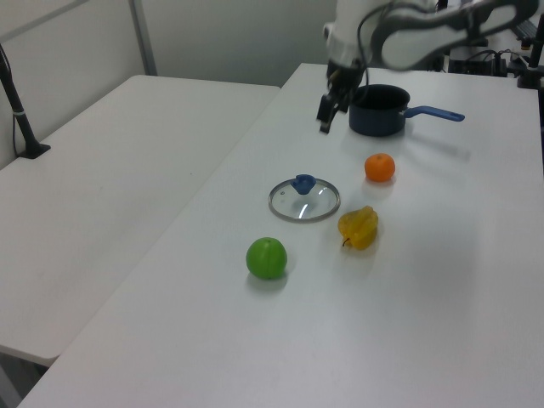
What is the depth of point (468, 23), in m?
0.812
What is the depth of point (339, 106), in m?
1.071
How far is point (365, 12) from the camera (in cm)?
90.9
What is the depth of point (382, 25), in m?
0.859
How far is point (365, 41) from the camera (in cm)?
95.6
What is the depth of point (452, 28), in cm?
82.1
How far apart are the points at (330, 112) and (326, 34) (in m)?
0.156
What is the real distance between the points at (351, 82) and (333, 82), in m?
0.036
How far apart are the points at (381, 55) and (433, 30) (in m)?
0.092
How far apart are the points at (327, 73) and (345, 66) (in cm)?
3.8
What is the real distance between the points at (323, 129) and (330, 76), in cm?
11.9
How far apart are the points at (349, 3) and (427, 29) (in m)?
0.155
